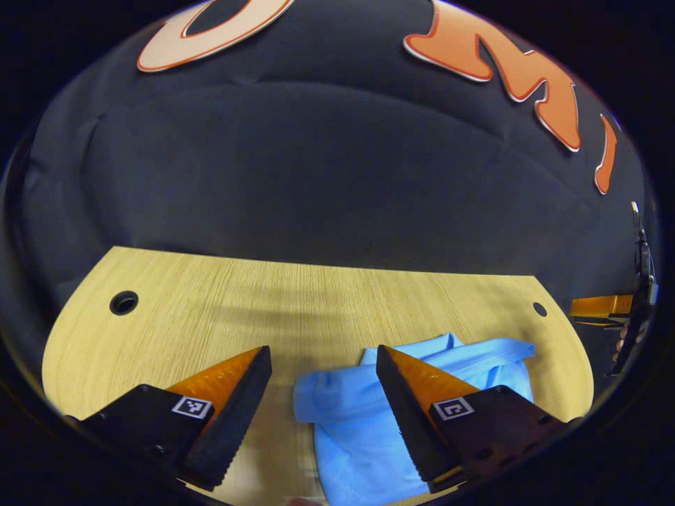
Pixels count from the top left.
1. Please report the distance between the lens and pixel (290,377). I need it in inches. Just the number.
8.0
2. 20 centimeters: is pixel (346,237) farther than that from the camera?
yep
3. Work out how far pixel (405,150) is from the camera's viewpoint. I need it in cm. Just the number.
23.1
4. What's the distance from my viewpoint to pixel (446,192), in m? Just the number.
0.274
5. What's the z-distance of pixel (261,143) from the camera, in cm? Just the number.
21.8
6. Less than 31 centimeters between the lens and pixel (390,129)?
yep
